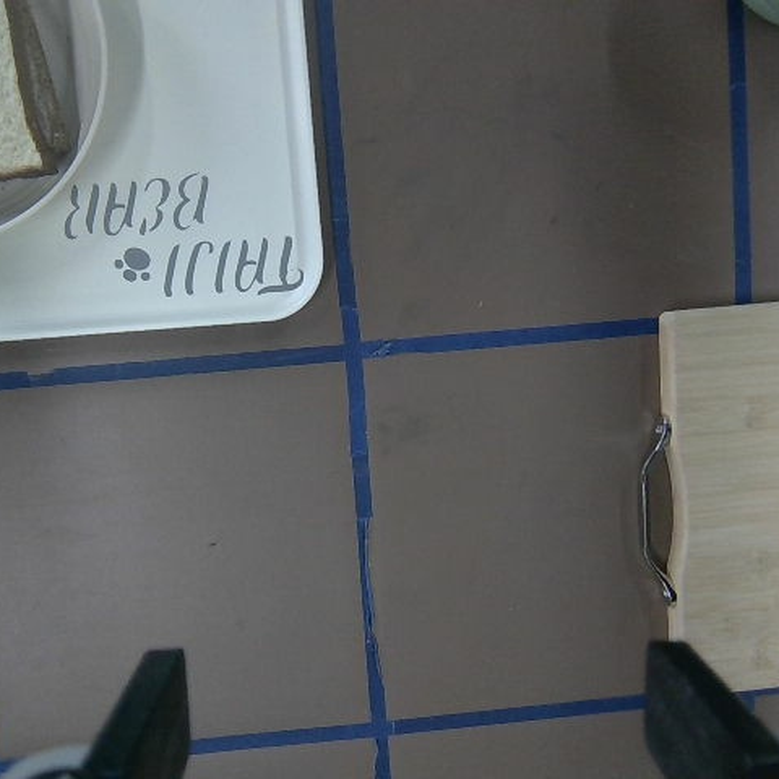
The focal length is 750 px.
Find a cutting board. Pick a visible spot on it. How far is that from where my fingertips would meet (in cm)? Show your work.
Where the fingertips would meet: pixel (410, 661), depth ≈ 16.0 cm
Cutting board: pixel (768, 380), depth ≈ 44.6 cm
Forward = object depth - fingertip depth = 44.6 - 16.0 = 28.6 cm
Right of the fingertips ≈ 23.2 cm
Down from the fingertips ≈ -6.3 cm
Total distance = √(forward² + right² + down²) = √(28.6² + 23.2² + (-6.3)²) = 37.4 cm
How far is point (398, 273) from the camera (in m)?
0.442
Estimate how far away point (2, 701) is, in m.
0.460
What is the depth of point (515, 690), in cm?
47.7
